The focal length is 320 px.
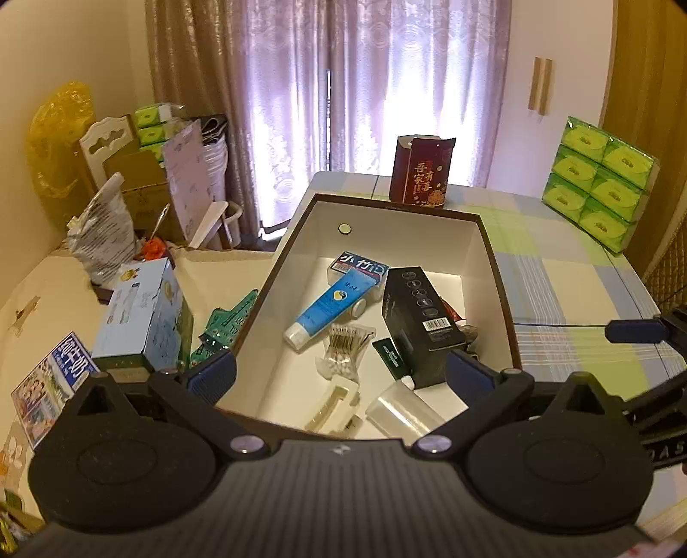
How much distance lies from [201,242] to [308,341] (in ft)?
2.917

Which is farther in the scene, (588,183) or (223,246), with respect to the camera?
(223,246)

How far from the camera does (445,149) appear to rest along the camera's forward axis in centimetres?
52.9

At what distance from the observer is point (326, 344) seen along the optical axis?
1.228 feet

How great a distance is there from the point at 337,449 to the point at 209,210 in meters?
1.360

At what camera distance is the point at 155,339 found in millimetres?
488

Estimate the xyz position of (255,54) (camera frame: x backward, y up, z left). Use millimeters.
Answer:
(-1165, 1002, 391)

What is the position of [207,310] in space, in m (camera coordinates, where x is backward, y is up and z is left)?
(-0.759, -0.089, 0.340)

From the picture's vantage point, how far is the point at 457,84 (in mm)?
1183

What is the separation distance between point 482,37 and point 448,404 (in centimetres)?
144.7

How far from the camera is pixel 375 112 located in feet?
4.393

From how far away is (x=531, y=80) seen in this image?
0.863 meters

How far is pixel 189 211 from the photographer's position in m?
1.070

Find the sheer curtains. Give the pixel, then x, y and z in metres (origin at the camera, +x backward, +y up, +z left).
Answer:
(365,86), at (-1.264, 0.849, -0.107)

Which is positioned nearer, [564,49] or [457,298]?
[457,298]

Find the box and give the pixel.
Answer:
(500, 275)

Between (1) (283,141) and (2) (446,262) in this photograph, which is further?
(1) (283,141)

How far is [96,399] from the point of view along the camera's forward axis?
0.068 meters

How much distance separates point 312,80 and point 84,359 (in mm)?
1357
